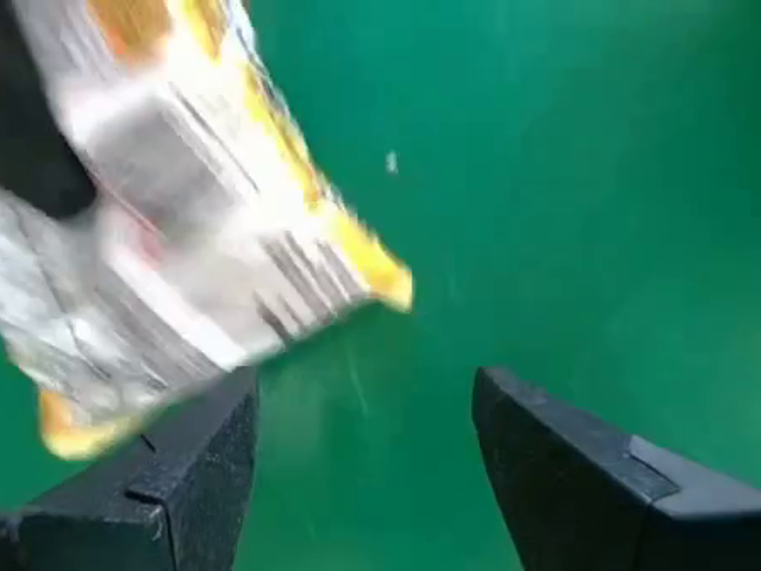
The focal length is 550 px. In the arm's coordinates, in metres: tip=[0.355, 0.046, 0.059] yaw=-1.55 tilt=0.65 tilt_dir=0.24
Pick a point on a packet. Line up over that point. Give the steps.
Packet: at (180, 222)
Where the gripper would land: (393, 417)
Gap right in the image ~ -0.045 m
Gap up in the image ~ 0.042 m
Image right, in the arm's axes = (cos(yaw), sin(yaw)) = (cos(-1.55), sin(-1.55)) = (0.021, -1.000)
Image up, in the arm's axes = (-sin(yaw), cos(yaw)) = (1.000, 0.021)
Move = gap right * image right + gap up * image up = -0.045 * (0.021, -1.000) + 0.042 * (1.000, 0.021) = (0.041, 0.046) m
Target = tip + move = (0.355, 0.046) + (0.041, 0.046) = (0.396, 0.092) m
Length of the move = sqrt(0.041**2 + 0.046**2) = 0.062 m
Lined up before moving (within 0.02 m)? 0.062 >= 0.02, so no
